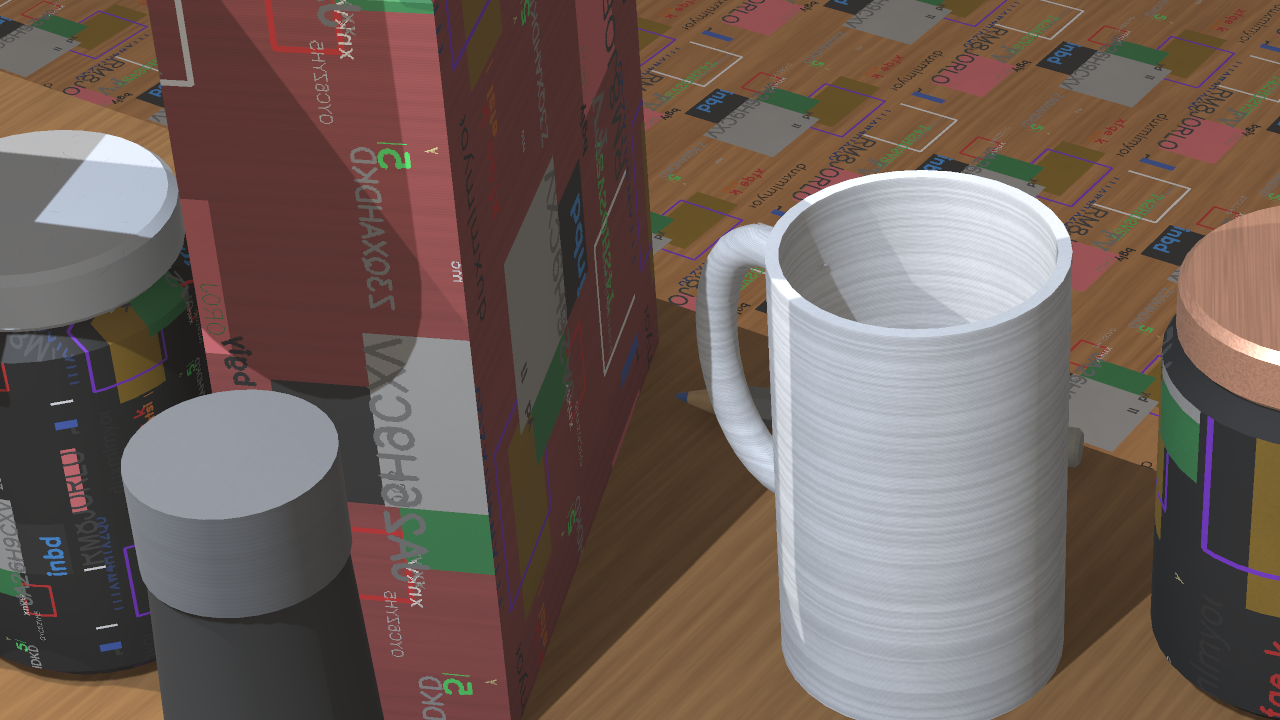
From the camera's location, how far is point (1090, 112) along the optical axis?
218.4 cm

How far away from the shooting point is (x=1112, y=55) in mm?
2246

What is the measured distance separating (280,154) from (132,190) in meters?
0.082

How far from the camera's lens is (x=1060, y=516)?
2.349 feet

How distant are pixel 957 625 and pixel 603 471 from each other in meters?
0.128

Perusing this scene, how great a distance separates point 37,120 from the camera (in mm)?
980

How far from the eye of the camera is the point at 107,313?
70.6 centimetres

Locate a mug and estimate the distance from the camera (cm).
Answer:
(908, 436), 67.8 cm

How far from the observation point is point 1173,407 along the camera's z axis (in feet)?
2.278

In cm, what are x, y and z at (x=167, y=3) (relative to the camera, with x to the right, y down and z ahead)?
(-9.4, -7.1, 63.3)

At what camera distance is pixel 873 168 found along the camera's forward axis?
2140 mm

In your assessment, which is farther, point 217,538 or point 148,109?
point 148,109

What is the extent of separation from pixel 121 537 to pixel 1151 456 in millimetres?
1202

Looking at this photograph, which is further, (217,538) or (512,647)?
(512,647)

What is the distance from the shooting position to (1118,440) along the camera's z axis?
6.146 feet

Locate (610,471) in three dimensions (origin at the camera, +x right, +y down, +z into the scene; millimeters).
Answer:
(-8, 28, 811)

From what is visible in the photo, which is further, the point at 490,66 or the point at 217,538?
the point at 490,66

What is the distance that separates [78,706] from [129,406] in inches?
3.21
